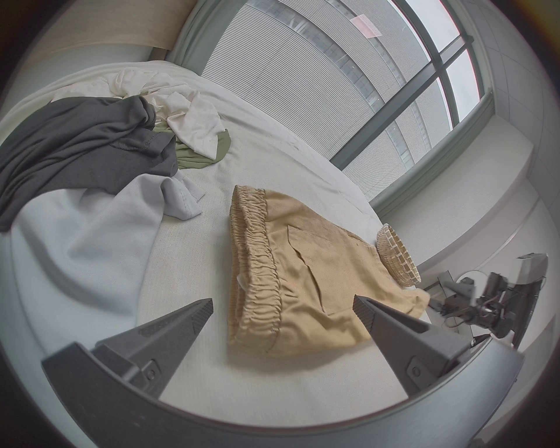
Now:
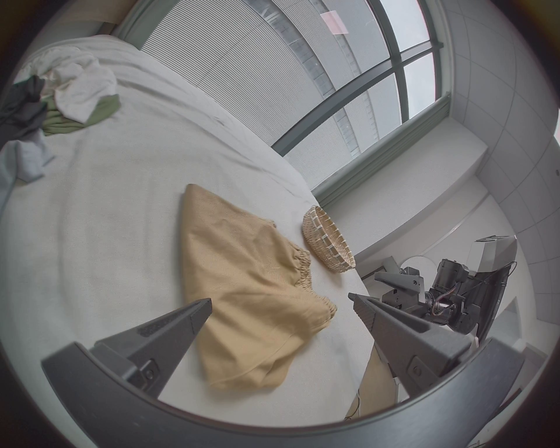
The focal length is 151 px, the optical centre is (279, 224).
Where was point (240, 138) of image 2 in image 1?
[312, 161]
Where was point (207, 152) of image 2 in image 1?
[305, 183]
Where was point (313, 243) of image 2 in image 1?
[388, 260]
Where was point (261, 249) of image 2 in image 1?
[366, 268]
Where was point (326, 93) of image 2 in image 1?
[377, 105]
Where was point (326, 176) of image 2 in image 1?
[382, 187]
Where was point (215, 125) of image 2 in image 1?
[295, 152]
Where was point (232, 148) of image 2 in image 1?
[315, 174]
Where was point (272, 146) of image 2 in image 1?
[330, 161]
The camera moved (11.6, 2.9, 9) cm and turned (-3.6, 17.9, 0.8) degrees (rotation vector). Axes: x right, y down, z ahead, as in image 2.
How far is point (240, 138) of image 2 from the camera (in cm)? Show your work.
In image 1: (312, 161)
Lens distortion: too large to triangulate
Estimated depth ≈ 61.5 cm
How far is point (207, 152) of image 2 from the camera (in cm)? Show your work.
In image 1: (305, 183)
Lens distortion: too large to triangulate
Estimated depth ≈ 32.6 cm
